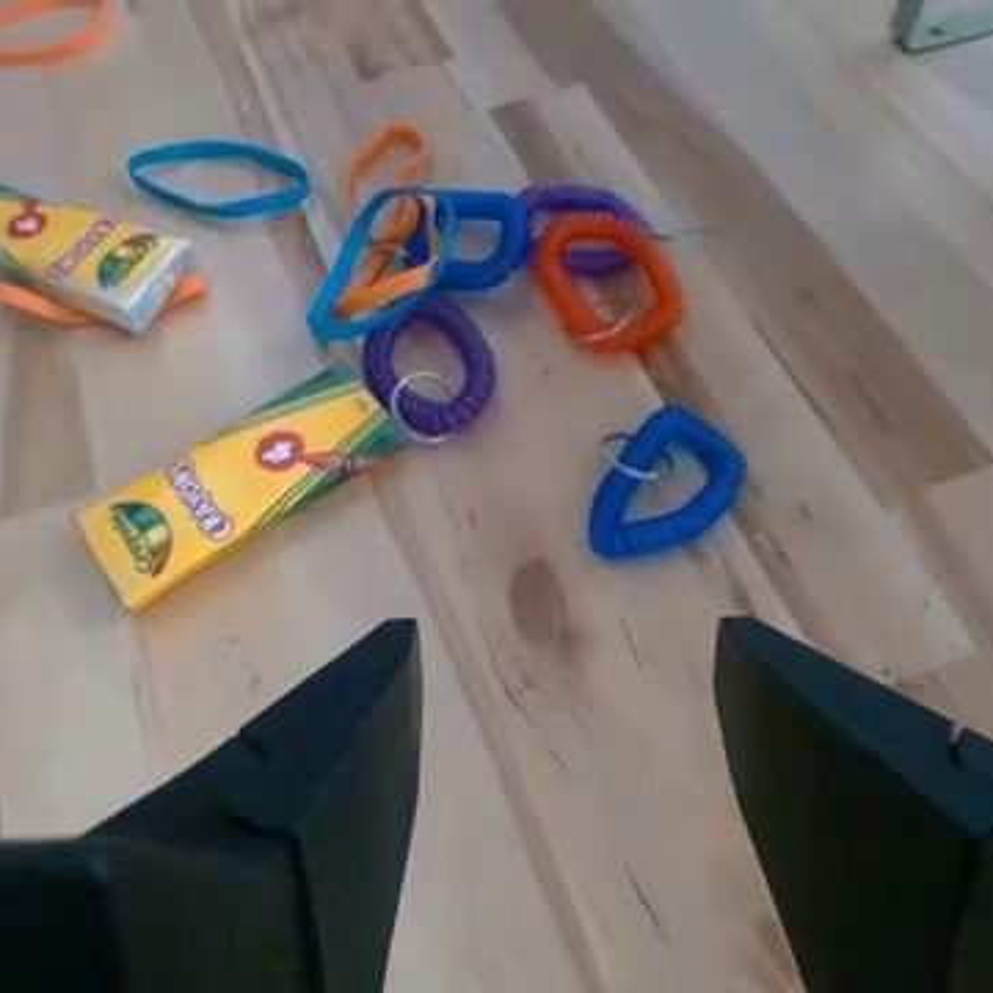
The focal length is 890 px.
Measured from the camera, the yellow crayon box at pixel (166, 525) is 10.4 in away.
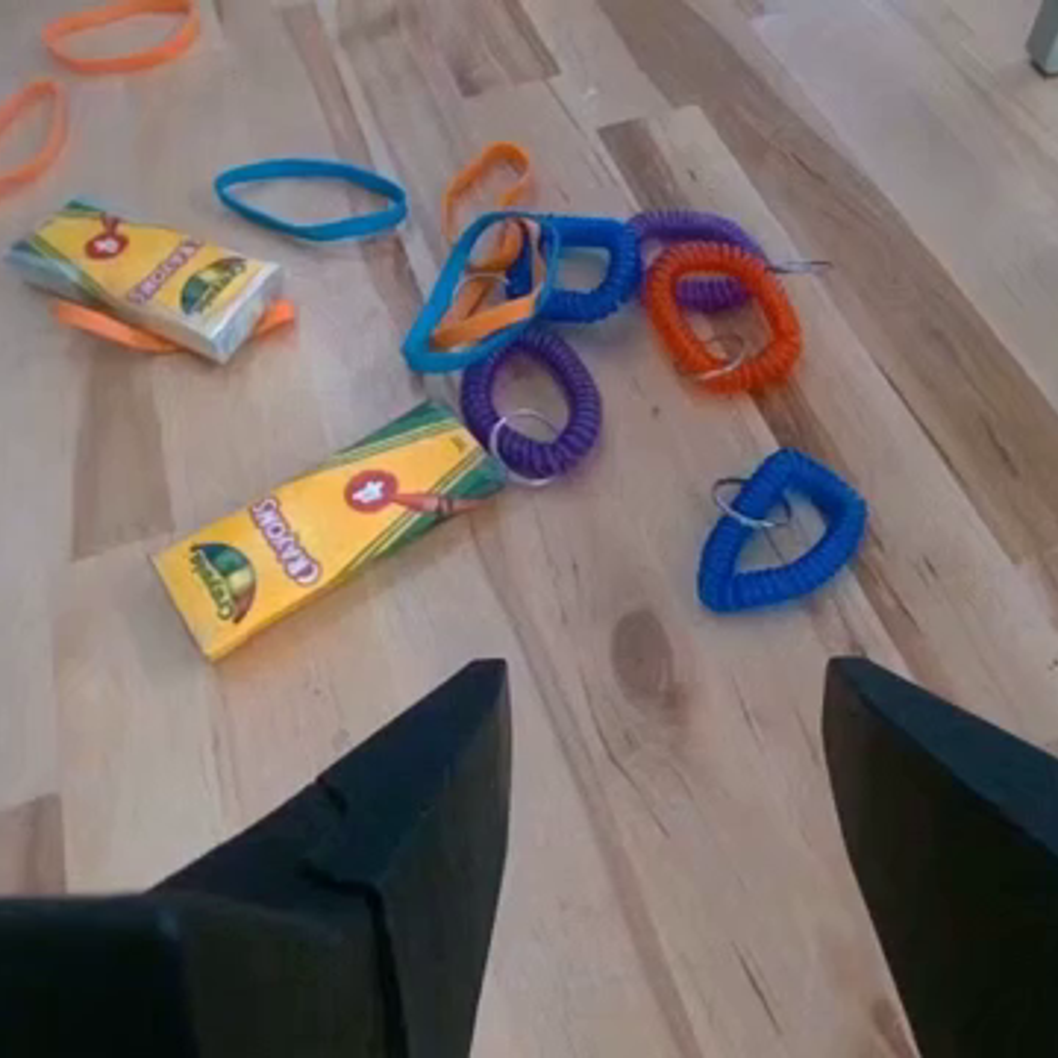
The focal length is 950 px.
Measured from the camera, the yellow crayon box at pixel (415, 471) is 11.0 in away.
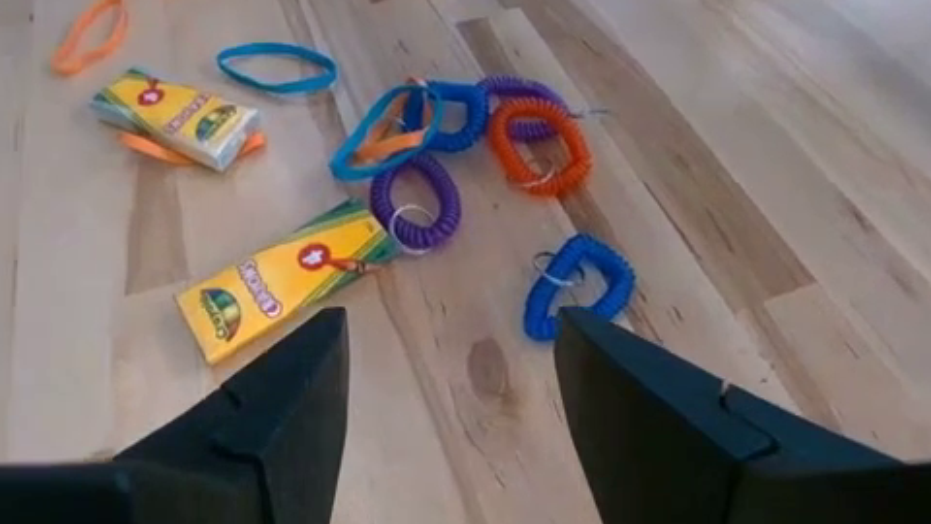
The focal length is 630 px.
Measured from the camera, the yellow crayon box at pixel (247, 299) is 10.9 in away.
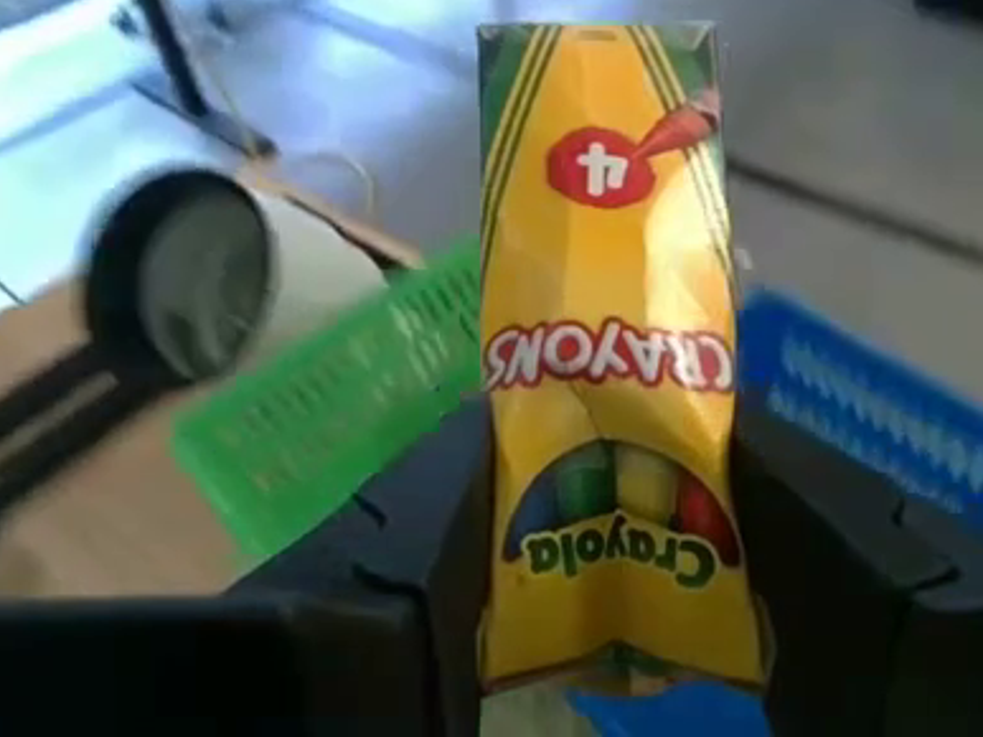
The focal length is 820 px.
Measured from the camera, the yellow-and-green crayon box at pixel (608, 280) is 3.9 in away.
